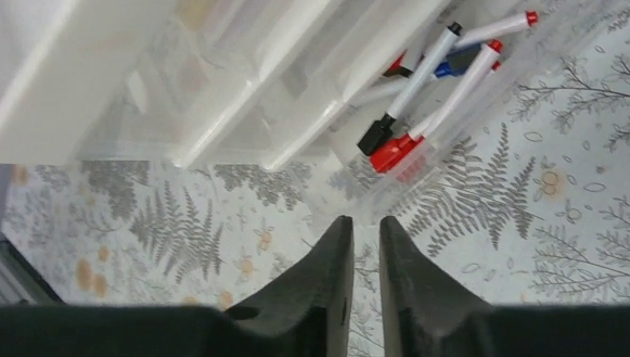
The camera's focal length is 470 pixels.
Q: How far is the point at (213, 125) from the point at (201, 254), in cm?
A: About 25.9 cm
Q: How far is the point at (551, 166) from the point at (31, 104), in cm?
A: About 25.4 cm
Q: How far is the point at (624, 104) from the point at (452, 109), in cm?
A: About 9.4 cm
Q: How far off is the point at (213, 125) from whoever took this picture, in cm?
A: About 23.8 cm
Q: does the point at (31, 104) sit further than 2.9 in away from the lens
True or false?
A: True
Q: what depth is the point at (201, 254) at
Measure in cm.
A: About 46.9 cm
